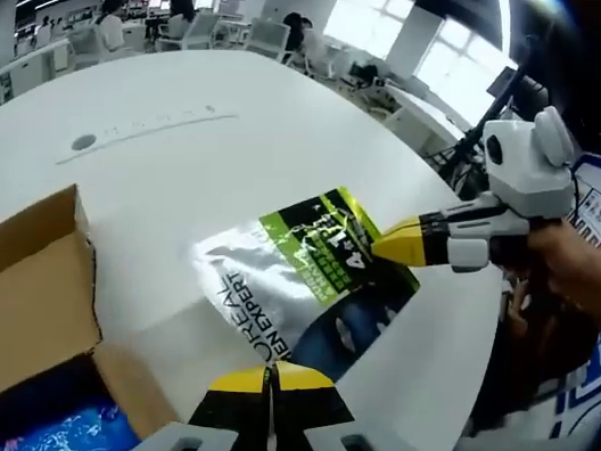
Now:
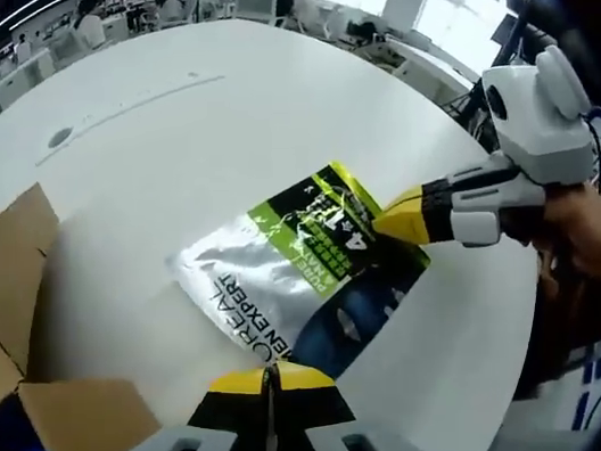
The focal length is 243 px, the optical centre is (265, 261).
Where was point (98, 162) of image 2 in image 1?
[123, 176]
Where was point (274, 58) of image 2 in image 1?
[282, 102]
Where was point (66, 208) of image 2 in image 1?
[91, 213]
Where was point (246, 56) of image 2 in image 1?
[257, 96]
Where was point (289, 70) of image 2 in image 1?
[294, 116]
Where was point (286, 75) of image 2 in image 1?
[290, 122]
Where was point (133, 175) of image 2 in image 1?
[157, 196]
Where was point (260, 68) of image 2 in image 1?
[268, 111]
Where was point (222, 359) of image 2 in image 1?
[226, 355]
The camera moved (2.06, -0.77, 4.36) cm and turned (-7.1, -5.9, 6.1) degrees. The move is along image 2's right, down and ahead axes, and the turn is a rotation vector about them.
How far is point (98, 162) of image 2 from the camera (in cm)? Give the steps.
Match in image 1: (123, 176)
Lens distortion: too large to triangulate
Depth by eye ~ 18.3 cm
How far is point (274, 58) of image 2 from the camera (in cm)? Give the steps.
Match in image 1: (282, 102)
Lens distortion: too large to triangulate
Depth by eye ~ 33.2 cm
